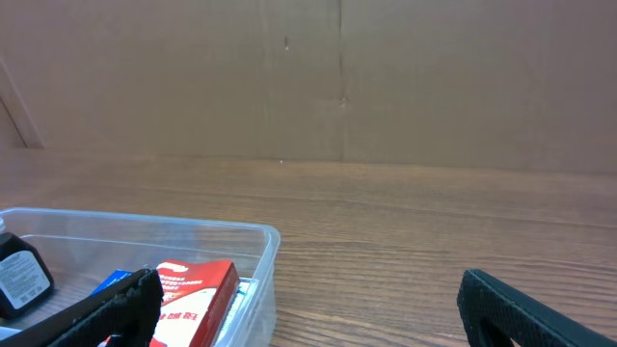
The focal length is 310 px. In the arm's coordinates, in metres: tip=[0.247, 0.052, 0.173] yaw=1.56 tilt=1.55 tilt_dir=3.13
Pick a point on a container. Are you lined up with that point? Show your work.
Container: pixel (91, 244)
Where the gripper would land, going straight down: below the image
Offset right in the image ≈ -0.245 m
Offset up in the image ≈ 0.201 m
Image right, in the arm's axes = (cos(yaw), sin(yaw)) = (cos(1.56), sin(1.56)) = (0.011, 1.000)
Image up, in the arm's axes = (-sin(yaw), cos(yaw)) = (-1.000, 0.011)
Move = offset right × image right + offset up × image up = -0.245 × (0.011, 1.000) + 0.201 × (-1.000, 0.011) = (-0.204, -0.243) m
Goal = tip + move = (0.247, 0.052) + (-0.204, -0.243) = (0.043, -0.191) m
Length of the move = √((-0.204)² + (-0.243)²) = 0.317 m
Lined up (within 0.02 m)? 0.317 ≥ 0.02, so no
